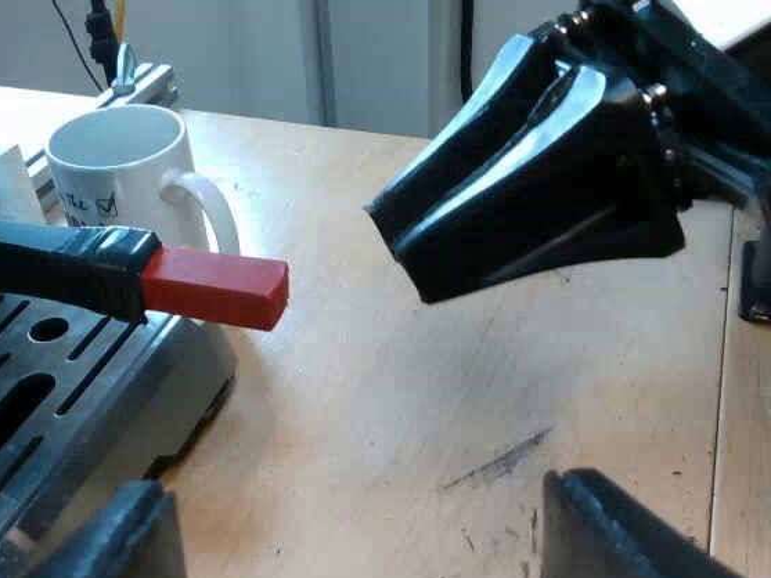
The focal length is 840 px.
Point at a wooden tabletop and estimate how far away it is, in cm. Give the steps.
Position in the image: (439, 443)
Edges: (234, 390), (717, 421)
Size in the image = sqrt((717 - 234)^2 + (421 - 390)^2) = 484 px
Physical size ≈ 24.6 cm
Depth = focal length * physical size / size in the image = 840 * 24.6 / 484 = 42.7 cm
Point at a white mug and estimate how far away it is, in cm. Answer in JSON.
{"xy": [121, 166], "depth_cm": 45.7}
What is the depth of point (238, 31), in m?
1.386
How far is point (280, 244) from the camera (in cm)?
56.0
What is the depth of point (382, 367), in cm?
46.2
